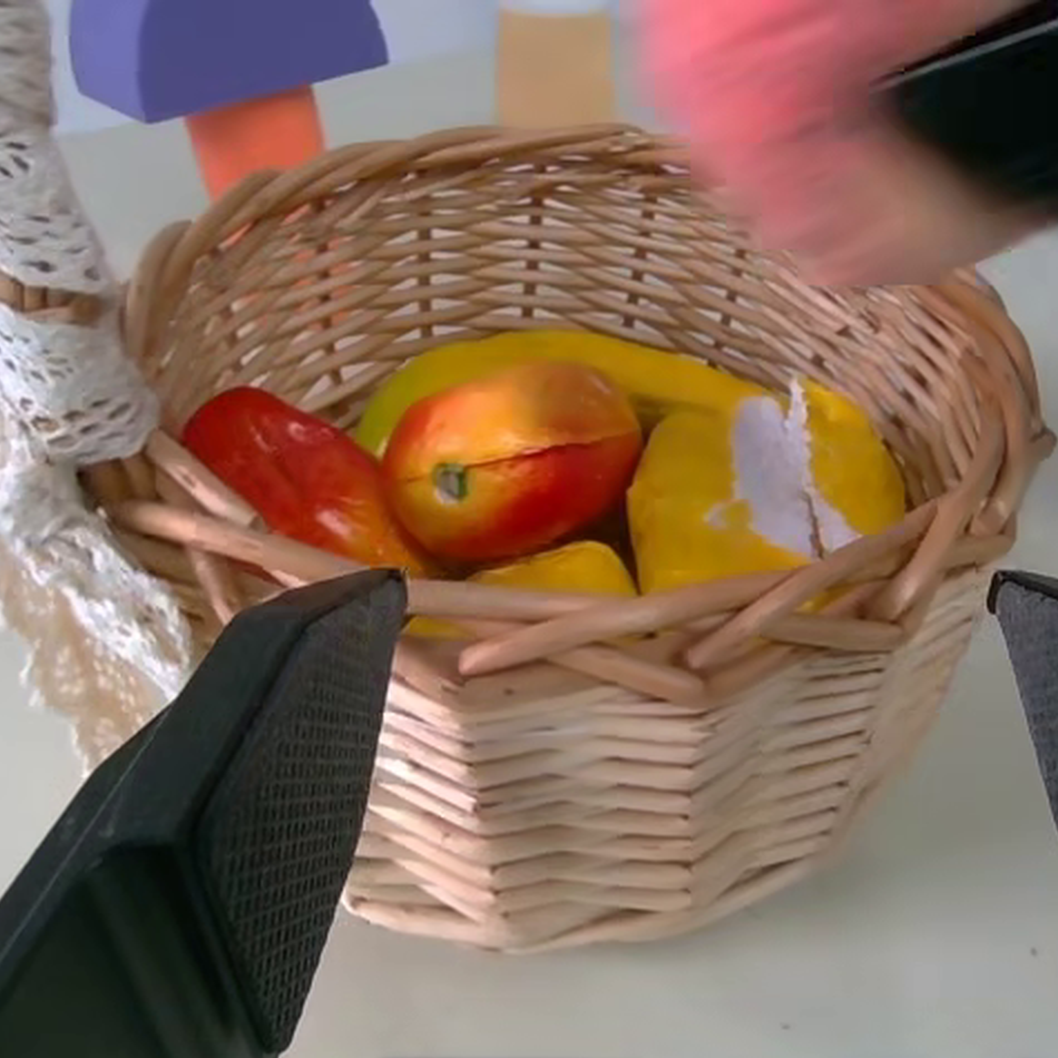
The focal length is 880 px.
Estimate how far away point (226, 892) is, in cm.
6.1
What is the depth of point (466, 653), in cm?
12.1
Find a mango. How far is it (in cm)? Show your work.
Location: (513, 462)
Endpoints: (391, 505), (636, 417)
Span in the image = sqrt((636 - 391)^2 + (505 - 417)^2) = 260 px
Actual span ≈ 6.6 cm
Depth = focal length * actual span / span in the image = 880 * 6.6 / 260 = 22.3 cm
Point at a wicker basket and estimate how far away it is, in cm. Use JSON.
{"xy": [642, 760], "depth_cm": 14.0}
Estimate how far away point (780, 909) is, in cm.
18.4
